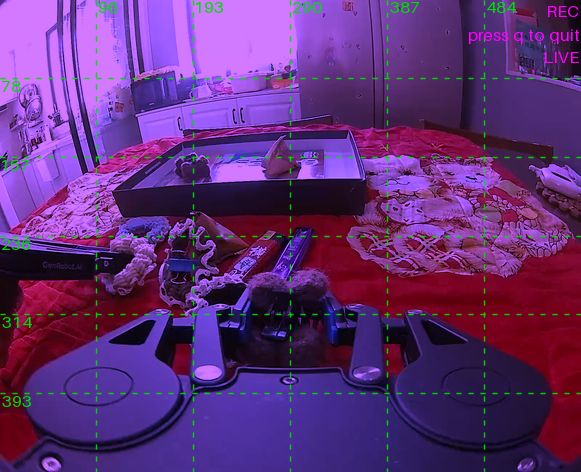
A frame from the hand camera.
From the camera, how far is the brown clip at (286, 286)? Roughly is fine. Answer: around 123 millimeters
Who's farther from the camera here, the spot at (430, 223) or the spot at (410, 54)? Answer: the spot at (410, 54)
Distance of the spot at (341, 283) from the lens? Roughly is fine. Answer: around 200 millimeters
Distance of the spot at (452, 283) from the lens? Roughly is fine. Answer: around 181 millimeters
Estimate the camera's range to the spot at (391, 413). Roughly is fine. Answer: around 42 millimeters
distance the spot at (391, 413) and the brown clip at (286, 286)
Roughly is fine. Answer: around 85 millimeters
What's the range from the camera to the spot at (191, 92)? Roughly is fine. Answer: around 1832 millimeters
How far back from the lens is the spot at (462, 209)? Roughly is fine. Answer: around 274 millimeters
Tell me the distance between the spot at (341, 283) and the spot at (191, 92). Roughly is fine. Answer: around 2133 millimeters
